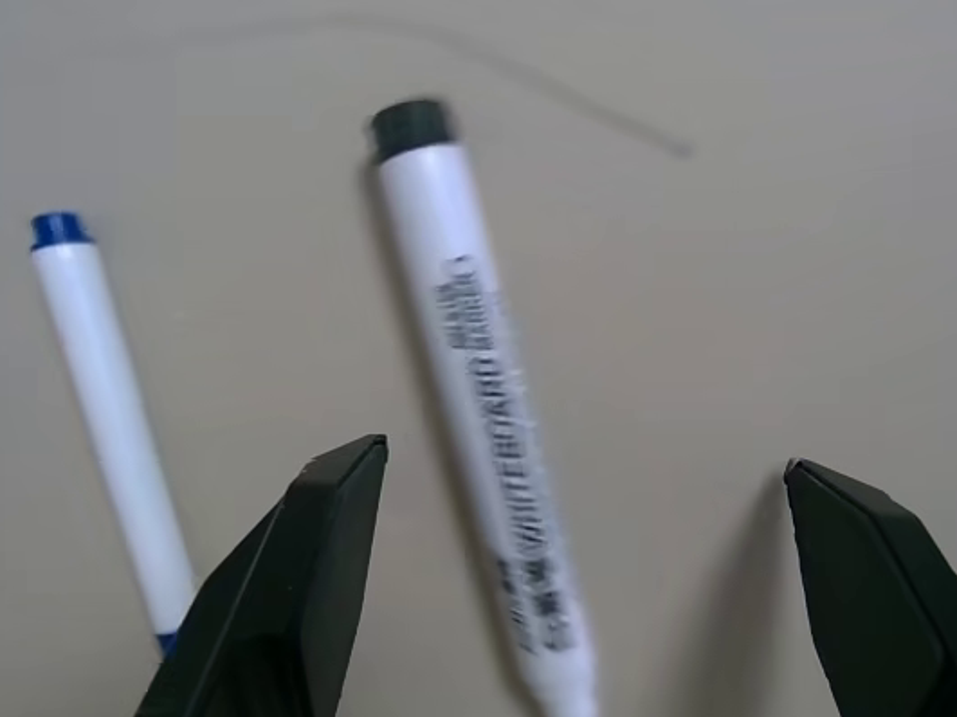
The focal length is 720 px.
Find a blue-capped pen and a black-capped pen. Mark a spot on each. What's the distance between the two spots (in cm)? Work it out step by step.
Blue-capped pen: at (112, 433), depth ≈ 14.1 cm
Black-capped pen: at (476, 413), depth ≈ 13.8 cm
Difference in the image plane ≈ 7.2 cm
Depth difference = 14.1 - 13.8 = 0.3 cm
Total distance = sqrt(difference in the image plane^2 + depth difference^2) = sqrt(7.2^2 + 0.3^2) = 7.2 cm
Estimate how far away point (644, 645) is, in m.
0.16
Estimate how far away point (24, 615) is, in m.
0.15
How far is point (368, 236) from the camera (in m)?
0.14
